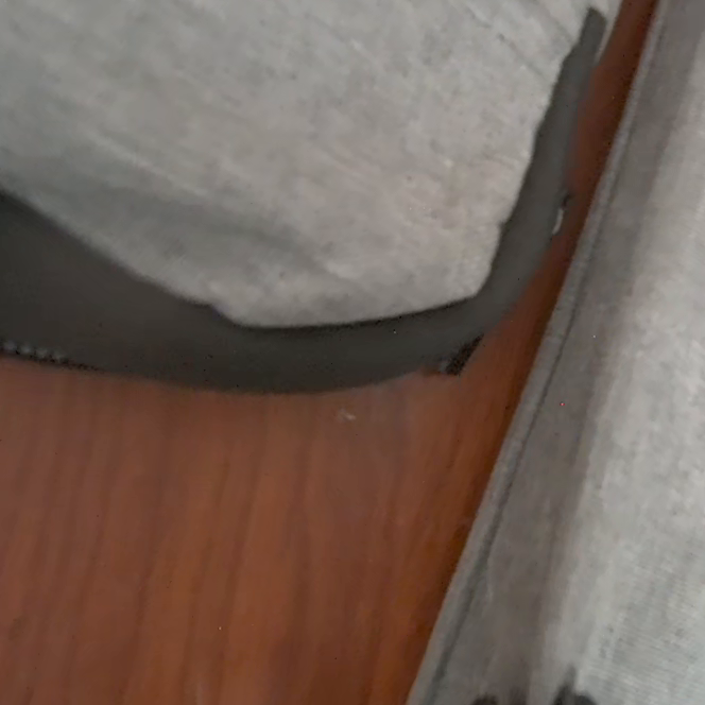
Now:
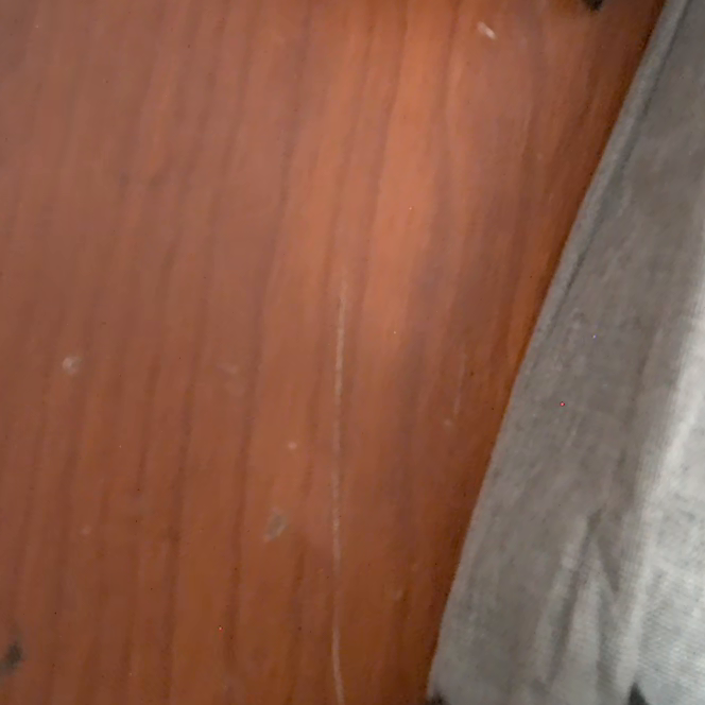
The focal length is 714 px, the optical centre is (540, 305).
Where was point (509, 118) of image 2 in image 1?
[367, 495]
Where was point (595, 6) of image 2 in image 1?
[454, 373]
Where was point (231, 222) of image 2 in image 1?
[89, 650]
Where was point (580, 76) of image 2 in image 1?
[437, 444]
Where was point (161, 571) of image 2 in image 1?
out of view
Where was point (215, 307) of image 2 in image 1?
out of view
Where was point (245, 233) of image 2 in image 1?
[103, 656]
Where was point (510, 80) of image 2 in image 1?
[368, 458]
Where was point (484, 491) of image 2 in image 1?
out of view
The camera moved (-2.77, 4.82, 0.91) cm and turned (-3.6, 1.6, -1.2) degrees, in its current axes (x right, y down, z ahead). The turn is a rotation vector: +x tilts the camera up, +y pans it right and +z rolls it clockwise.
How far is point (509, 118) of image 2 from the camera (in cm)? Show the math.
In image 1: (367, 495)
Lens distortion: small, but non-square pixels can throw off triangulation
Estimated depth ≈ 11.0 cm
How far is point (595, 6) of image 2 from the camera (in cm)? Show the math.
In image 1: (454, 373)
Lens distortion: small, but non-square pixels can throw off triangulation
Estimated depth ≈ 11.3 cm
